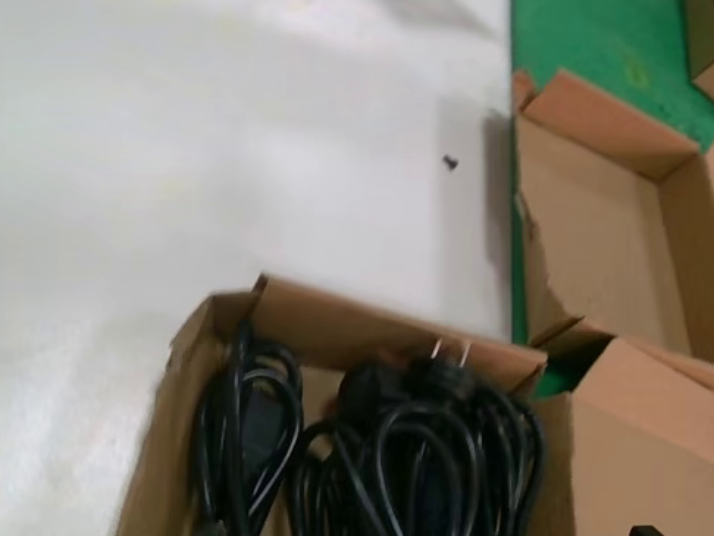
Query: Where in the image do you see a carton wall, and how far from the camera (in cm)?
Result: (307, 312), 29.0 centimetres
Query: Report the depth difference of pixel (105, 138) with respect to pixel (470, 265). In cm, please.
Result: Approximately -7.0 centimetres.
